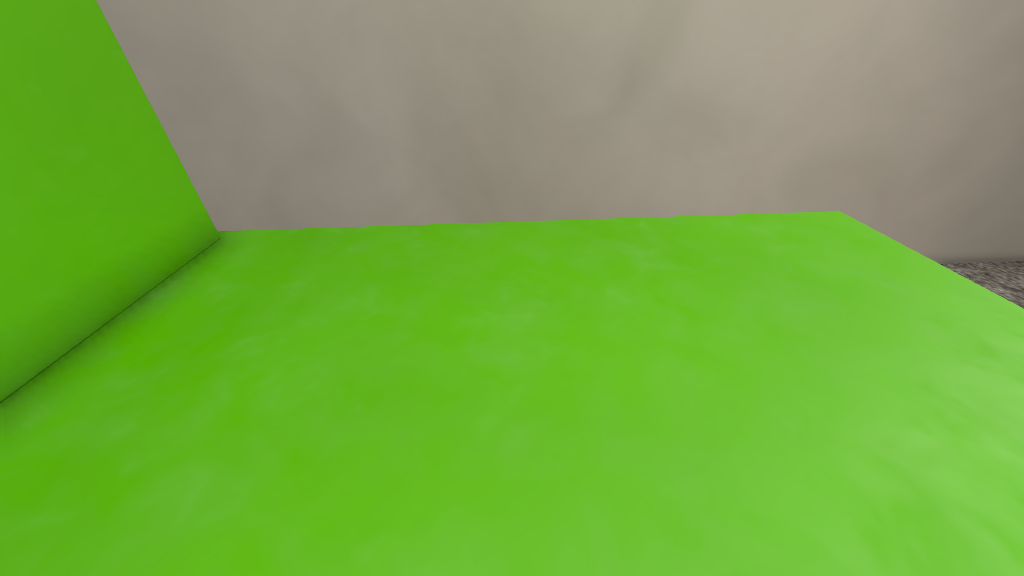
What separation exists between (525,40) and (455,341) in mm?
856

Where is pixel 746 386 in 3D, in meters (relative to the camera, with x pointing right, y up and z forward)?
(0.140, -0.059, 0.221)

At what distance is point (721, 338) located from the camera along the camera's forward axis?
25.5cm

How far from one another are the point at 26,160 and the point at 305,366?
0.221 meters

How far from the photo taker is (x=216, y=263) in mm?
355

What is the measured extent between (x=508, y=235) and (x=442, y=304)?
0.129m

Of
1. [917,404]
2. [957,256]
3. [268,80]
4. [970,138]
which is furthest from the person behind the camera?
[957,256]

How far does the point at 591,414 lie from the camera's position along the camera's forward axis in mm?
207

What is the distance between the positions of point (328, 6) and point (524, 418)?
100.2 centimetres

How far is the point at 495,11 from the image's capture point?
823mm

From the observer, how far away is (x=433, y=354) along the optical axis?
0.249m

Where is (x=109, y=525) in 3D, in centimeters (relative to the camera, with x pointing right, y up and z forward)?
(-18.0, -10.6, 16.5)

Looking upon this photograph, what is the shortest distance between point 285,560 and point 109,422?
151 millimetres

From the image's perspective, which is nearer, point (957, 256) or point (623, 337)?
point (623, 337)

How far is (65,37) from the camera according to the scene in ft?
0.858

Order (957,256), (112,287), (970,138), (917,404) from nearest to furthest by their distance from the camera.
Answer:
(917,404), (112,287), (970,138), (957,256)

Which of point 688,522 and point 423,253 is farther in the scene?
point 423,253

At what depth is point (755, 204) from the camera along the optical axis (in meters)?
1.105

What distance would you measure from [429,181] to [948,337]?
1002 mm

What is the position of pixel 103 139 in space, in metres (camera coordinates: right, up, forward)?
(-0.314, 0.114, 0.284)

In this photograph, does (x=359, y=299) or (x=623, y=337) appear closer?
(x=623, y=337)

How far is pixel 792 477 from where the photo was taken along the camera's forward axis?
17.6cm

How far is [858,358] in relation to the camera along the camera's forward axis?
238 mm
